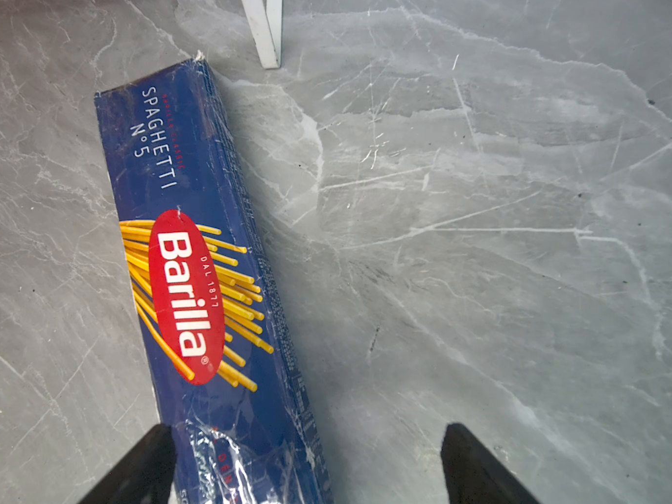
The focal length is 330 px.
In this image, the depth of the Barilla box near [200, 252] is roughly 161 mm.
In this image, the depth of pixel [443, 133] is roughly 215 mm.
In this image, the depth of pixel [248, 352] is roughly 151 mm.
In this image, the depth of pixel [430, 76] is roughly 225 mm.
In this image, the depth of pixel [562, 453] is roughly 173 mm.
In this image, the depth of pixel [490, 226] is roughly 200 mm.
